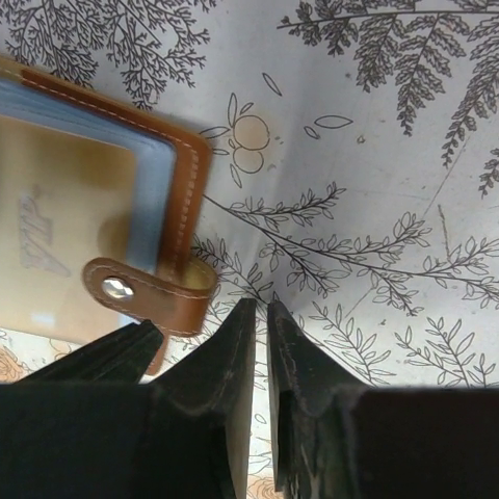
which way does the card holder at (147, 281) need to move to get to the gold card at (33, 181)? left or right? Return JSON.
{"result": "left"}
Should the gold card go down or up in the frame in order to reach the card holder at (147, 281)? Return JSON.
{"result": "down"}
